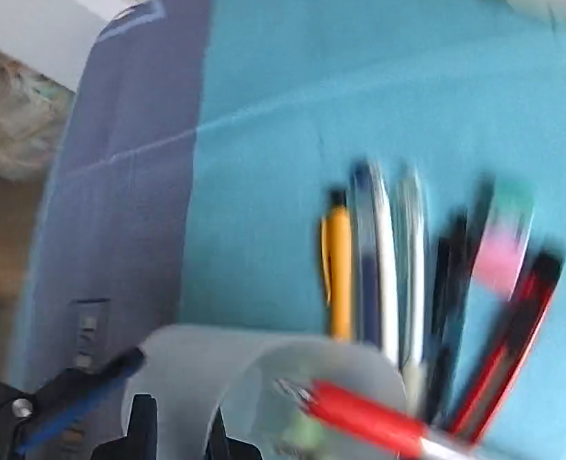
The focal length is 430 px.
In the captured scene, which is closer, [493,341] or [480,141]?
[493,341]

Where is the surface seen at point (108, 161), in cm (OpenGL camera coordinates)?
(-13.2, 5.7, -30.9)

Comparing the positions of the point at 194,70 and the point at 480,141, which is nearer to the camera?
the point at 480,141

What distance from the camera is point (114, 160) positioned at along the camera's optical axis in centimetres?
30.5

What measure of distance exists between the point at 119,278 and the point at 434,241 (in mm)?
193

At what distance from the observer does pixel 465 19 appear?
20.1 cm

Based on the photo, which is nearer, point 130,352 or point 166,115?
point 130,352

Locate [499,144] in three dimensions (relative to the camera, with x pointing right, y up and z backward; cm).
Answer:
(10.1, 4.1, -17.5)

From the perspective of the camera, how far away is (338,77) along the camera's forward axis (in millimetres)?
229

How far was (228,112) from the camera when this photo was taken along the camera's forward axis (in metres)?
0.262

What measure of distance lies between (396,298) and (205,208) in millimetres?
123

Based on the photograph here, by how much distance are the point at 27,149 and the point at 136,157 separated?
1.198 m

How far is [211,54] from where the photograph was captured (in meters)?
0.290

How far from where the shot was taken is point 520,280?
15.4 cm

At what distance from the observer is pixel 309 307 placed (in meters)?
0.194

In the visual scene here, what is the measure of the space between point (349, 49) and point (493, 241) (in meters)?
0.137

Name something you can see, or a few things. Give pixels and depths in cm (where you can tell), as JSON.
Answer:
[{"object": "teal cloth", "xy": [315, 68], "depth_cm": 23.9}, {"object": "frosted cup", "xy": [246, 372]}]

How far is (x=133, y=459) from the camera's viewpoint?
0.253 ft
